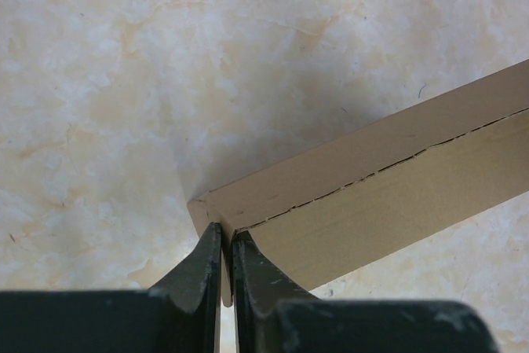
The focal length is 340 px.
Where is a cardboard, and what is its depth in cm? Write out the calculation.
Location: (436, 163)
Edges: (369, 125), (418, 239)
Span in pixels = sqrt((418 - 369)^2 + (239 - 125)^2) = 124 px
Real span: about 7.0 cm
Distance from the camera = focal length * real span / span in pixels = 340 * 7.0 / 124 = 19.2 cm
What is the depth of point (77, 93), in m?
0.334
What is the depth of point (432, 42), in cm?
40.4
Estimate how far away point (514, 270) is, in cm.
42.1
